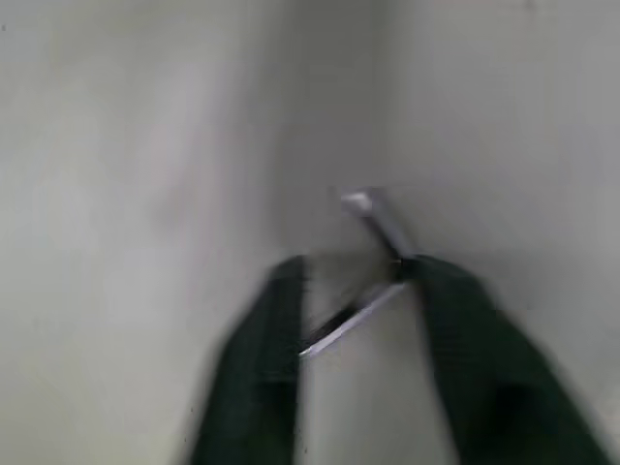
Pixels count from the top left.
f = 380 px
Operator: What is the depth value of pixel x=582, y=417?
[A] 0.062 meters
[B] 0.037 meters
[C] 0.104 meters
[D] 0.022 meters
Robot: [A]
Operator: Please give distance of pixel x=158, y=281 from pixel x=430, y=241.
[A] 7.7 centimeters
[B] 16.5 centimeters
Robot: [A]
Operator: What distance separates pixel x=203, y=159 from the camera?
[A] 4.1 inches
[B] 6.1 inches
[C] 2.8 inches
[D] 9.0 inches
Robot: [A]
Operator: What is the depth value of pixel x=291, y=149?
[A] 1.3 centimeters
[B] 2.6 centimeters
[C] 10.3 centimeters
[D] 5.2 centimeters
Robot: [C]
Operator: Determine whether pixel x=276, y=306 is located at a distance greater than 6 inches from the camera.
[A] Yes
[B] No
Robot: [B]
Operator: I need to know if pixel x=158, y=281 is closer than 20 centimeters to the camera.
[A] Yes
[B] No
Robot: [A]
